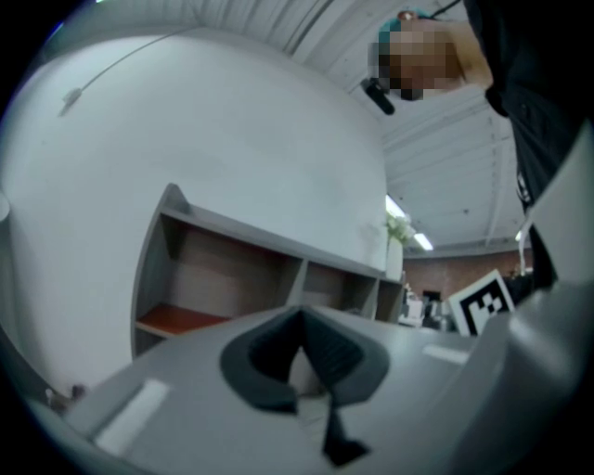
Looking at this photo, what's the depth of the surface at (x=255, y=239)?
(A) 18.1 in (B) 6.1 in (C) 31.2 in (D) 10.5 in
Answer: D
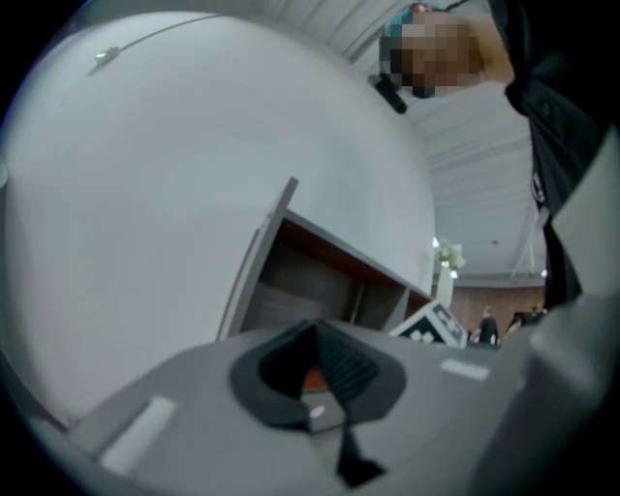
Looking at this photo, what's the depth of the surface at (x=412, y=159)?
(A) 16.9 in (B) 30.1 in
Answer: B
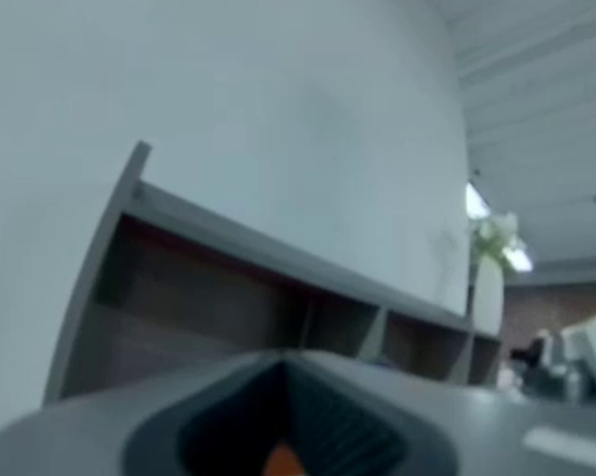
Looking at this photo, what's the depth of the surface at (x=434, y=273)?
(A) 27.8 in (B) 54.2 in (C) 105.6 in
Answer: A
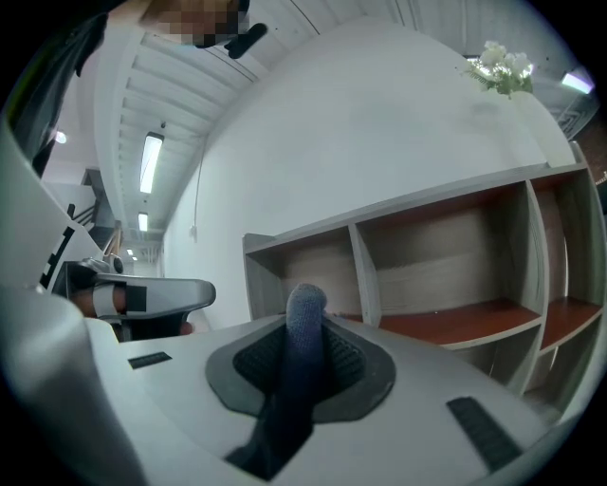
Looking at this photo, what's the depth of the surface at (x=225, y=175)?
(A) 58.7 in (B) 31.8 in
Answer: B
